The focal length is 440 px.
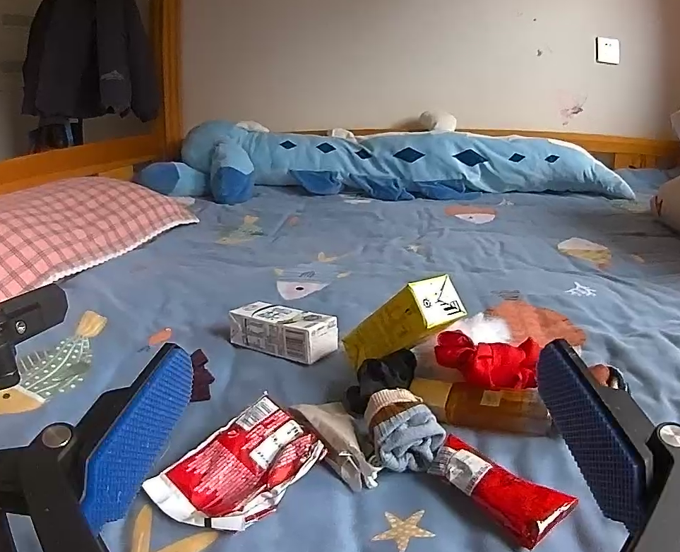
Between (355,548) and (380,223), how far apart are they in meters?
0.808

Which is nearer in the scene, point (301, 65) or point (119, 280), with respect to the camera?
point (119, 280)

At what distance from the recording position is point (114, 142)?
117.7cm

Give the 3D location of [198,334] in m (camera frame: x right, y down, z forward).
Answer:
(-0.172, 0.074, 0.505)

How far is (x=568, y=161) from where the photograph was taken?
3.581 ft

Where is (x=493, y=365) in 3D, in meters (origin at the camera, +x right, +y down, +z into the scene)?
(0.125, 0.076, 0.339)

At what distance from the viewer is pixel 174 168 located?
1223 millimetres

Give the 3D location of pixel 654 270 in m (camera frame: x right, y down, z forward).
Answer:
(0.544, 0.007, 0.612)

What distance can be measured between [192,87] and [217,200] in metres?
0.564

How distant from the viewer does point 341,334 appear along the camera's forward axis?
0.504 metres

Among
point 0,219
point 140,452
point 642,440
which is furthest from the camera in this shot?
point 0,219

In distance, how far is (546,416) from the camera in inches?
11.66

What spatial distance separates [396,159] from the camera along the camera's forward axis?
1203 millimetres

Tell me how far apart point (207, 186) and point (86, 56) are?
1.917 ft

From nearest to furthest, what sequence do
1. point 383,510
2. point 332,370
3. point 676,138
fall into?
point 383,510, point 332,370, point 676,138

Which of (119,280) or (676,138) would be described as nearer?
(119,280)

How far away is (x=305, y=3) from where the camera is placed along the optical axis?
1265mm

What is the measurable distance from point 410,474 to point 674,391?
0.272 meters

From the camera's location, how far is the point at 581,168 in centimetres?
108.3

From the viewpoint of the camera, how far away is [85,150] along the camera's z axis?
1051 mm

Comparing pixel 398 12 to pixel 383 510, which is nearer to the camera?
pixel 383 510

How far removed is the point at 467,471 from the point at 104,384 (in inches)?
13.94

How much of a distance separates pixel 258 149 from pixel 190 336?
902mm
